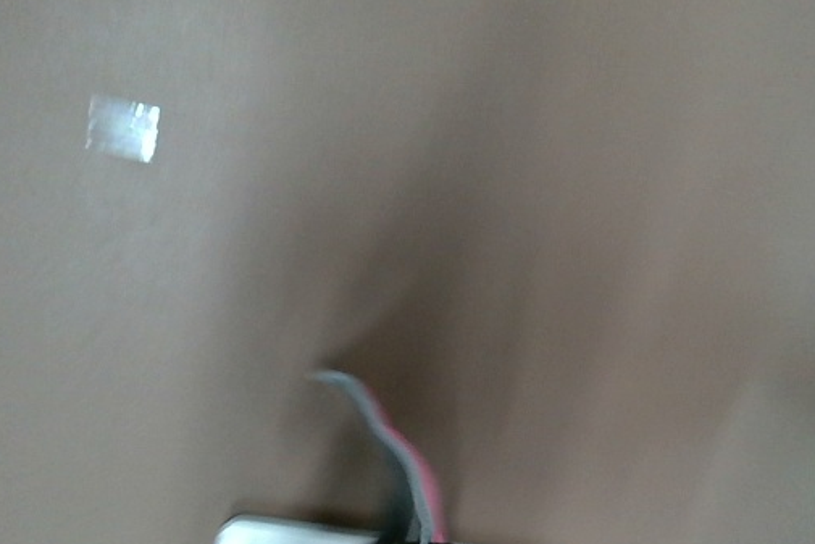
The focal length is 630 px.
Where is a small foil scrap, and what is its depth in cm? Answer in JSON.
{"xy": [121, 125], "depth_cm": 31.0}
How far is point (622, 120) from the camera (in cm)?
39.0
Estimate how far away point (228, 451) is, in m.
0.36
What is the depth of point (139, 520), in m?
0.36
